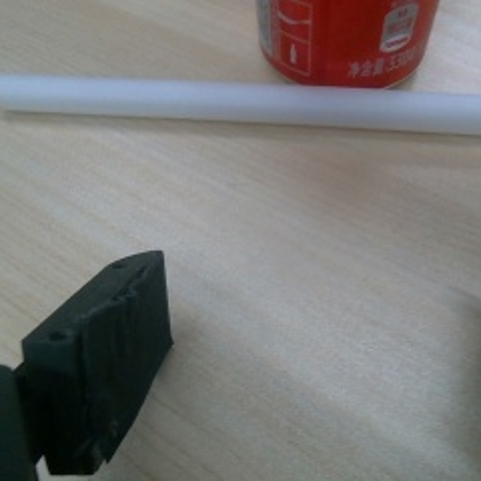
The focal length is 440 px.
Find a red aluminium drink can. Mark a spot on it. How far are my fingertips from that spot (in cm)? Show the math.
Where the fingertips would meet: at (328, 265), depth ≈ 11.2 cm
Red aluminium drink can: at (333, 43), depth ≈ 12.4 cm
Forward = object depth - fingertip depth = 12.4 - 11.2 = 1.2 cm
Right of the fingertips ≈ 0.3 cm
Down from the fingertips ≈ -6.3 cm
Straight-line distance = sqrt(forward^2 + right^2 + down^2) = sqrt(1.2^2 + 0.3^2 + (-6.3)^2) = 6.4 cm
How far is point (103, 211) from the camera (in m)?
0.122
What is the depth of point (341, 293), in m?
0.111
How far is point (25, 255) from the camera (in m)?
0.116
